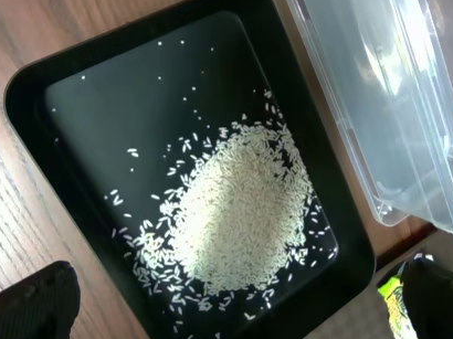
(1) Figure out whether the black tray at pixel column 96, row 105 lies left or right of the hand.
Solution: left
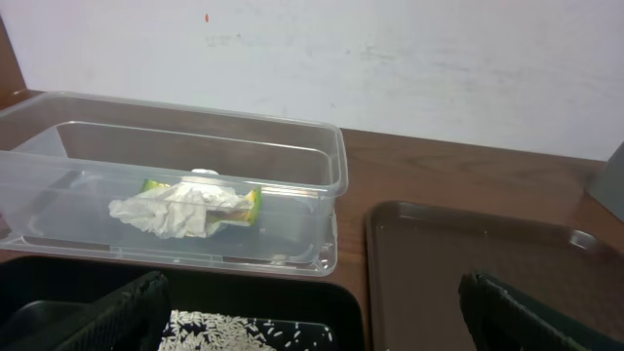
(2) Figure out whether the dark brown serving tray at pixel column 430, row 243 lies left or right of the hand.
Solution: right
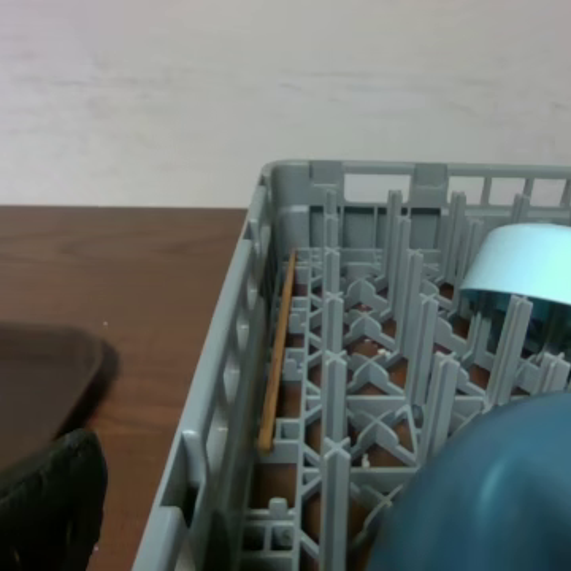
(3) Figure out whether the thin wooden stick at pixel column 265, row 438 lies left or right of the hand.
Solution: left
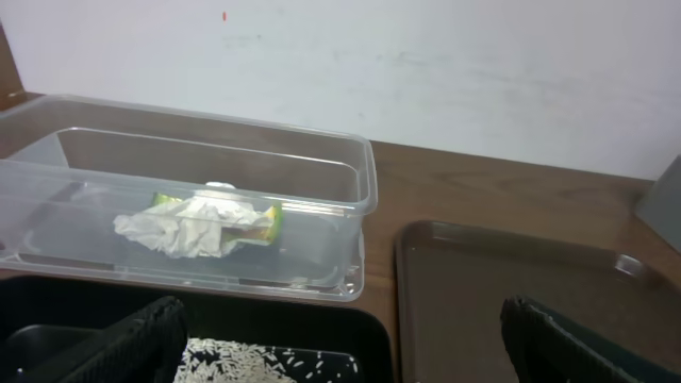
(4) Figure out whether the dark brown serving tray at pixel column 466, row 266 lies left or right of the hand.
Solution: right
